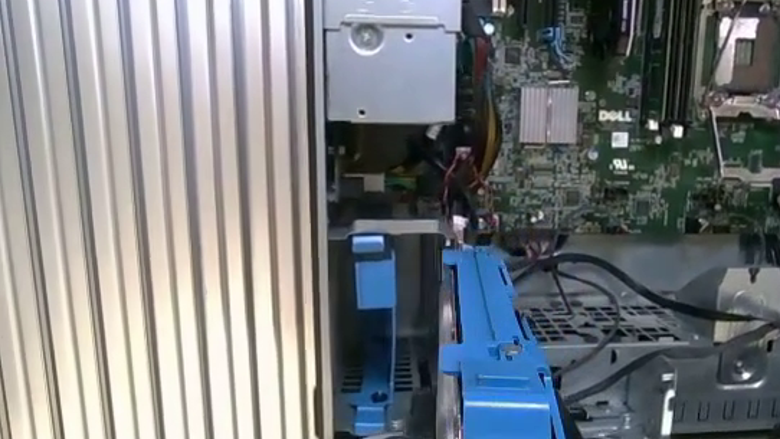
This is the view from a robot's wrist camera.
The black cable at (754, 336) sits 38.7 cm from the camera.
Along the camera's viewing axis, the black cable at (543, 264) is 44.7 cm out.
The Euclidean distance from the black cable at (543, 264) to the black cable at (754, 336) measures 15.5 cm.
